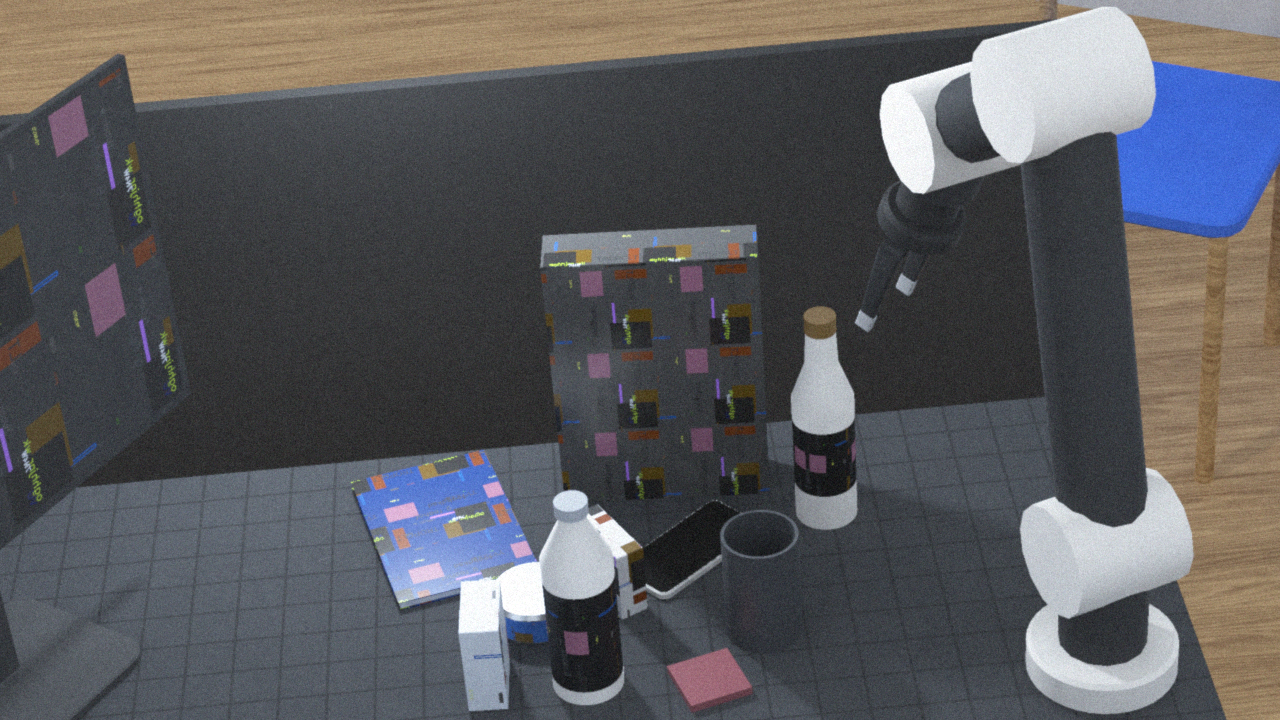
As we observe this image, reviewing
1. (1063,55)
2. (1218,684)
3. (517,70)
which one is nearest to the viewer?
(1063,55)

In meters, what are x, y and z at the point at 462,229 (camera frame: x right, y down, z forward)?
(-0.195, -0.143, 3.035)

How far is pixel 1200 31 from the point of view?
5.227 metres

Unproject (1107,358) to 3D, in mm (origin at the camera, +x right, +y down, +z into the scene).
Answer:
(390, -1, 2306)

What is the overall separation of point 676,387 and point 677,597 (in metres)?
0.204

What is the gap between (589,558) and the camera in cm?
241.8

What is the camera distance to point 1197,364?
434.8 cm

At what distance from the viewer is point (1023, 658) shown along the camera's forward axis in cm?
251.4

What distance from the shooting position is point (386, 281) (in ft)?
10.062

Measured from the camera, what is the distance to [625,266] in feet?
8.486

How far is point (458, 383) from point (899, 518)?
0.662m

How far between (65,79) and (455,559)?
2.951m

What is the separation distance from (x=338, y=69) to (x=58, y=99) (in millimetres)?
2939

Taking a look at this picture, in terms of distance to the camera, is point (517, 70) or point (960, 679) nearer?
point (960, 679)

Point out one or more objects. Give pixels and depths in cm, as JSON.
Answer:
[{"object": "bottle", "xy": [581, 606], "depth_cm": 243.5}]

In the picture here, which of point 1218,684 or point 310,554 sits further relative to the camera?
point 1218,684

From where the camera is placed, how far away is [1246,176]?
3928 mm

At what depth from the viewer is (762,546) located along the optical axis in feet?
8.391
